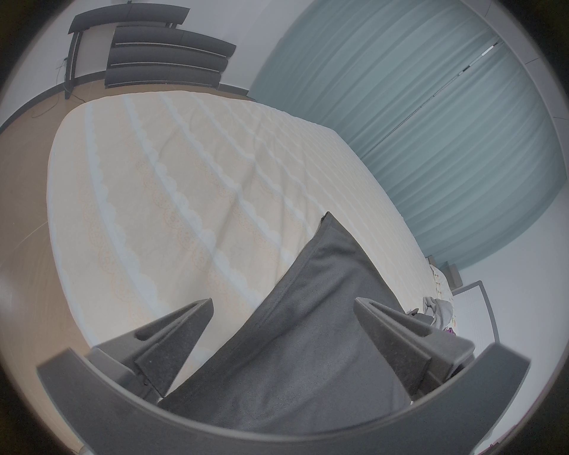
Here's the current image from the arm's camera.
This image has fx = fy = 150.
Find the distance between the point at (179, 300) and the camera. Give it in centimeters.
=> 11.4 cm
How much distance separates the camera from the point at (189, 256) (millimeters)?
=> 136 mm
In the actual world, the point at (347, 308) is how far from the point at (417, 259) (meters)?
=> 0.921 m
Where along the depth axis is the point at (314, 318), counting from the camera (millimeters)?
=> 178 mm
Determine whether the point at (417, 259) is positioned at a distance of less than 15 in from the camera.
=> No
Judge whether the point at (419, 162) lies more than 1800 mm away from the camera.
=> No
